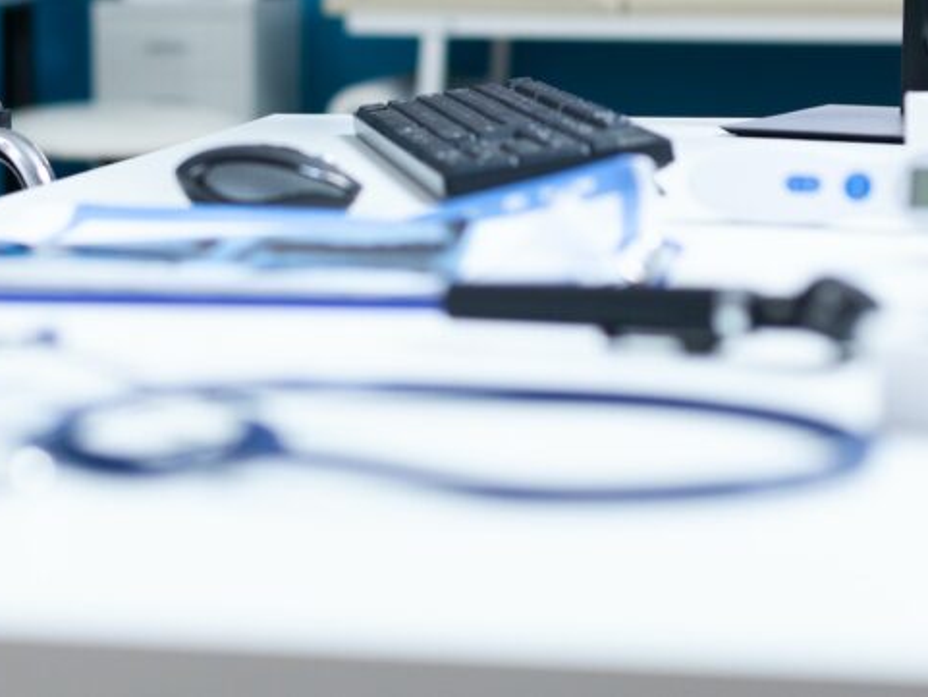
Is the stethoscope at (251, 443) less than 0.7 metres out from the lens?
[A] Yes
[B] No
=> [B] No
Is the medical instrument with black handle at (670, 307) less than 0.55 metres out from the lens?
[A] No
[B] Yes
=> [A] No
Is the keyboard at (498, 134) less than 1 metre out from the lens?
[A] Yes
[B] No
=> [B] No
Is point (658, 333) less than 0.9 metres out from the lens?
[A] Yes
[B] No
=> [B] No
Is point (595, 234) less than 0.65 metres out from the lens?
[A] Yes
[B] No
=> [B] No
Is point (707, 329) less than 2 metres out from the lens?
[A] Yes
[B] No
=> [A] Yes
